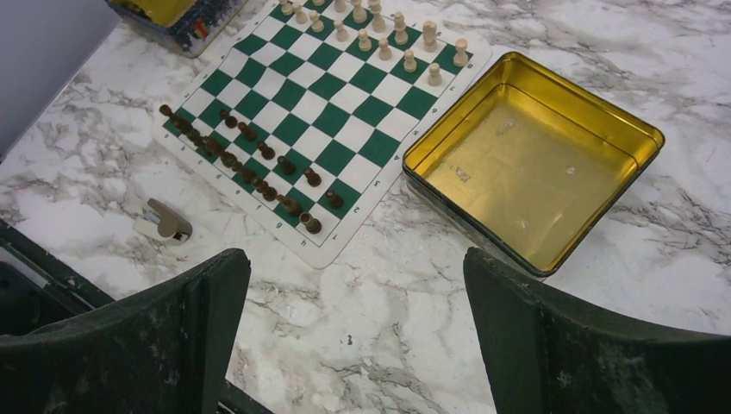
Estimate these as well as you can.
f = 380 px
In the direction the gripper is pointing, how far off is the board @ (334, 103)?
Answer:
31.7 cm
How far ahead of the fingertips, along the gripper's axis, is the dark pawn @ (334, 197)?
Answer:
18.3 cm
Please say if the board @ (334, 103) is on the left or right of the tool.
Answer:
Left
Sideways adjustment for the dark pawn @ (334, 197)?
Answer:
Left 3.0 cm
